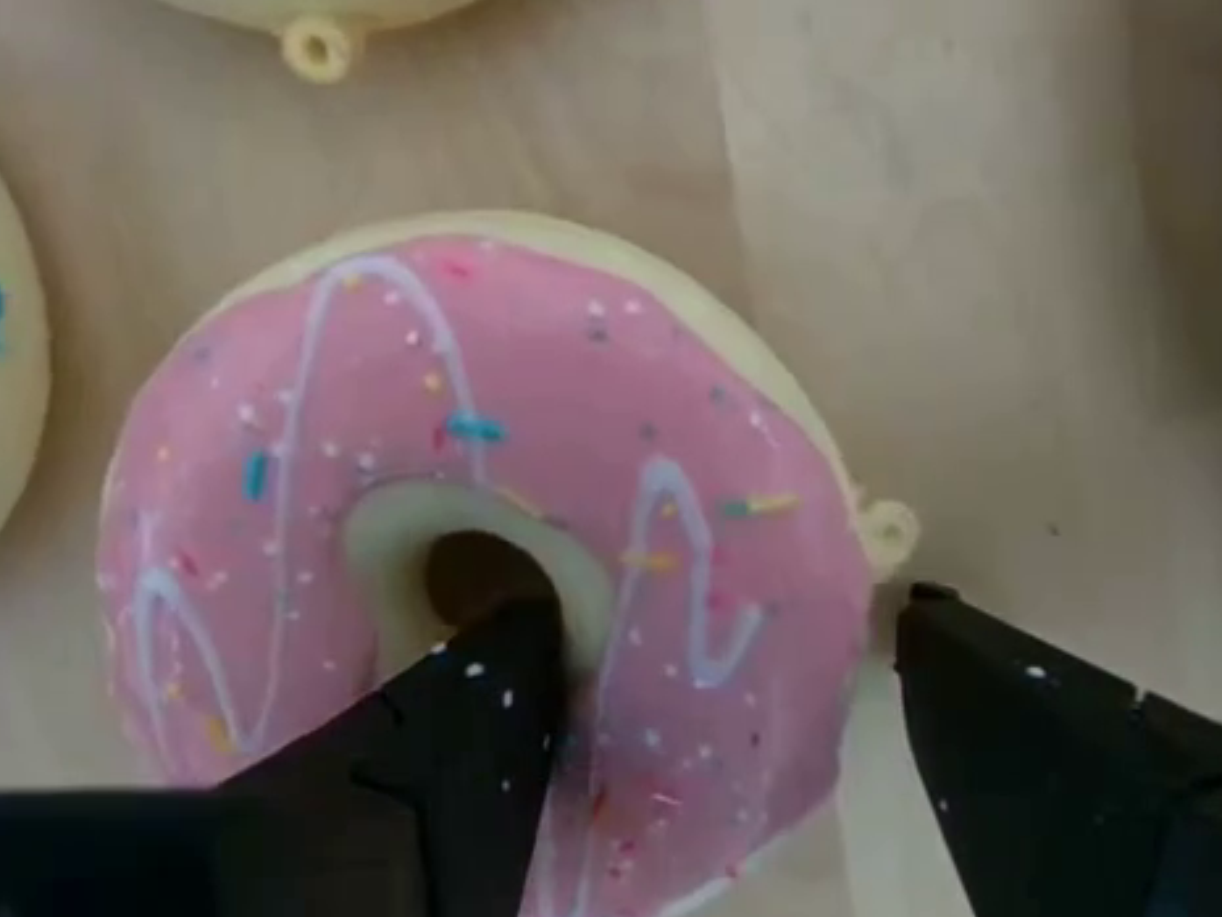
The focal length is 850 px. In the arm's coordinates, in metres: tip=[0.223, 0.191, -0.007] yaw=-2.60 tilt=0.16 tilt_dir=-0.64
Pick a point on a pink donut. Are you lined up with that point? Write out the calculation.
Pink donut: at (474, 353)
Spot straight below the gripper: (724, 615)
Gap right in the picture ≈ -0.026 m
Gap up in the picture ≈ 0.035 m
Picture right, in the arm's axes = (cos(yaw), sin(yaw)) = (cos(-2.60), sin(-2.60)) = (-0.857, -0.516)
Picture up, in the arm's axes = (-sin(yaw), cos(yaw)) = (0.516, -0.857)
Move = gap right · picture right + gap up · picture up = -0.026 · (-0.857, -0.516) + 0.035 · (0.516, -0.857) = (0.040, -0.017) m
Goal = tip + move = (0.223, 0.191) + (0.040, -0.017) = (0.263, 0.174) m
Distance to move = √(0.040² + (-0.017)²) = 0.043 m
Lined up (within 0.02 m)? 0.043 ≥ 0.02, so no
